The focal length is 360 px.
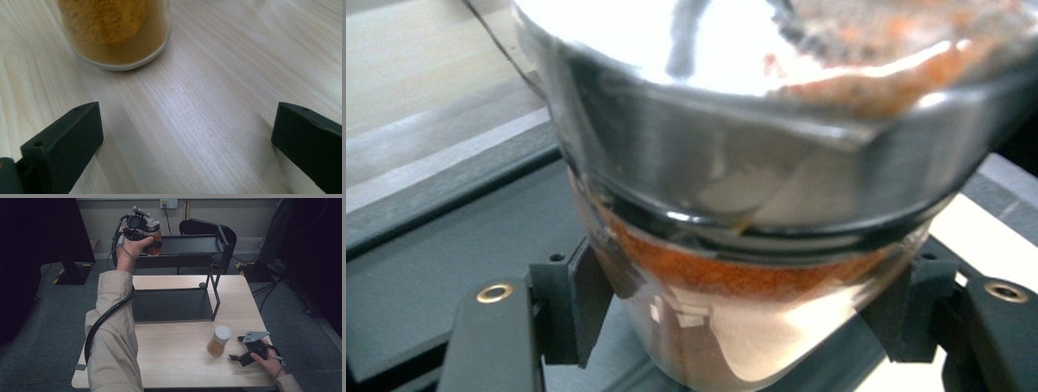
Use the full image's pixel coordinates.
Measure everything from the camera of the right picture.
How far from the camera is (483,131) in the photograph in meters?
1.48

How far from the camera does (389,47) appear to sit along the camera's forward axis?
1281 mm

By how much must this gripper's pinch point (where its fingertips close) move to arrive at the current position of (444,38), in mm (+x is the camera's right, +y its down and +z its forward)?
(-982, -628, 1265)

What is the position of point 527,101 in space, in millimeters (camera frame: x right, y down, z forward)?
(-745, -427, 1598)

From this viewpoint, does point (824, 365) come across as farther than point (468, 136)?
No

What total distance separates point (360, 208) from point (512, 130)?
0.58 meters

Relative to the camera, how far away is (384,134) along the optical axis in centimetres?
144.6

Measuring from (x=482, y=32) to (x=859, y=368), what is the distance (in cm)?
174.3

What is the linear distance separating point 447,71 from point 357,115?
0.36 metres

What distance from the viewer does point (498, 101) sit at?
5.248ft

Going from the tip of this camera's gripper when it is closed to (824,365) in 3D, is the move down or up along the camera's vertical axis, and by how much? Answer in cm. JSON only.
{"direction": "down", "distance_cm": 17.8}

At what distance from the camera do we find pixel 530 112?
155.8 centimetres

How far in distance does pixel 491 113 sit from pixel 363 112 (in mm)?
431

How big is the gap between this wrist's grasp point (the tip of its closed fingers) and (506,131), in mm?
1606

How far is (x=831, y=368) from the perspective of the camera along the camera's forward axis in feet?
1.27

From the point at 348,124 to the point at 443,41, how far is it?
471 millimetres

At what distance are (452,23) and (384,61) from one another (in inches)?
10.88

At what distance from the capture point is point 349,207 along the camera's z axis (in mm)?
1238

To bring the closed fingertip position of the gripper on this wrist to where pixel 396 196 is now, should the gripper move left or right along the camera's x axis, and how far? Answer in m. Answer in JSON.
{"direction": "left", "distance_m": 1.080}

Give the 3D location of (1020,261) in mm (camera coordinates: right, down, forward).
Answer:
(443, 89, 475)

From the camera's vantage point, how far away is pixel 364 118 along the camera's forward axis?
1.36 meters

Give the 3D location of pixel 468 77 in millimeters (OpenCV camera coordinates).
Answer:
(-977, -520, 1539)

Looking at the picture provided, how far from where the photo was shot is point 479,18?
1.43 meters

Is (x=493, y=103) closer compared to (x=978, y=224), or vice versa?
(x=978, y=224)
